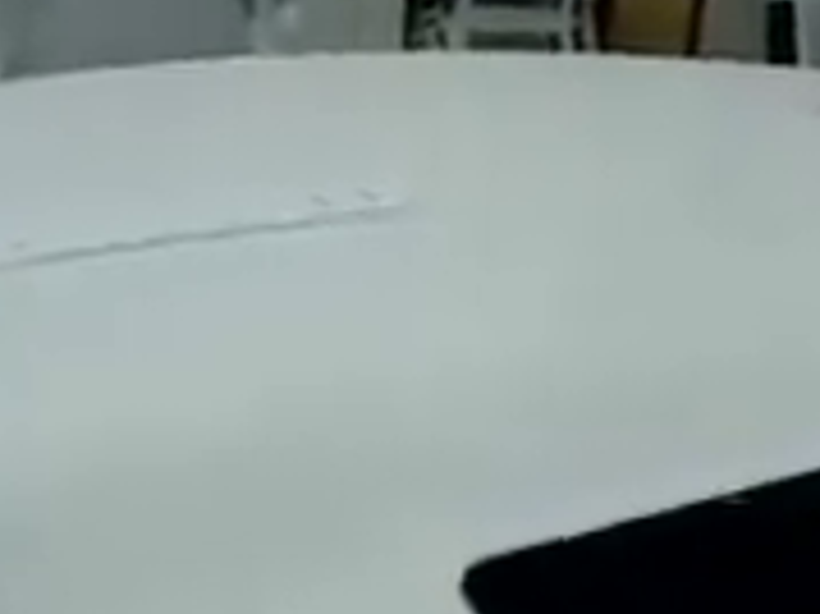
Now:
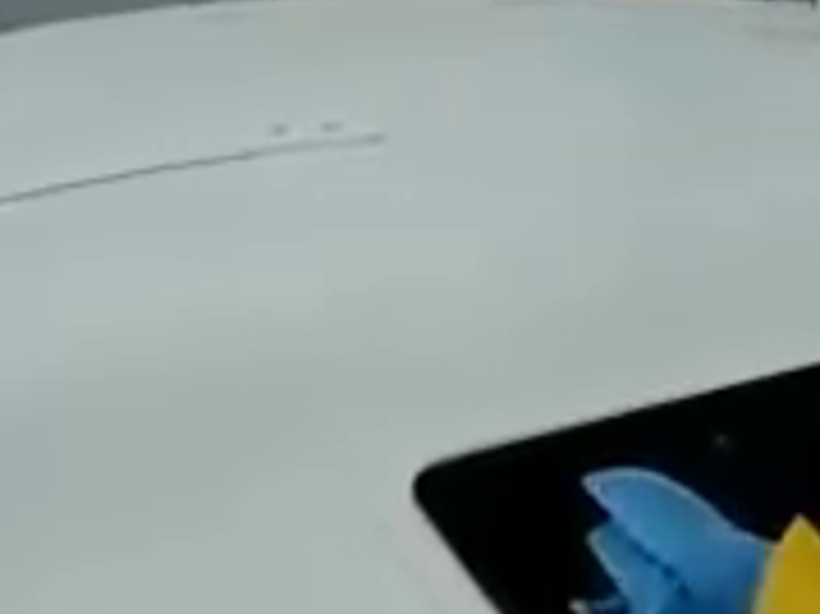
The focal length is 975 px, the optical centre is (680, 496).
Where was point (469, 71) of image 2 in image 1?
[503, 141]
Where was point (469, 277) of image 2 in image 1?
[509, 362]
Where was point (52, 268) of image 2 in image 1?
[97, 333]
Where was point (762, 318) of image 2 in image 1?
[792, 411]
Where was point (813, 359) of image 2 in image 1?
out of view
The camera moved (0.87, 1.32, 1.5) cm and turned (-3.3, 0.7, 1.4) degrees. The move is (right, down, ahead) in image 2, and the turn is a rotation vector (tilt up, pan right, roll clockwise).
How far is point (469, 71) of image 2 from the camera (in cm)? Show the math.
Same point in image 1: (503, 141)
Lens distortion: too large to triangulate
Depth ~ 75.7 cm
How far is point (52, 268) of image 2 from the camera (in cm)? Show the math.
Same point in image 1: (97, 333)
Lens distortion: too large to triangulate
Depth ~ 38.8 cm
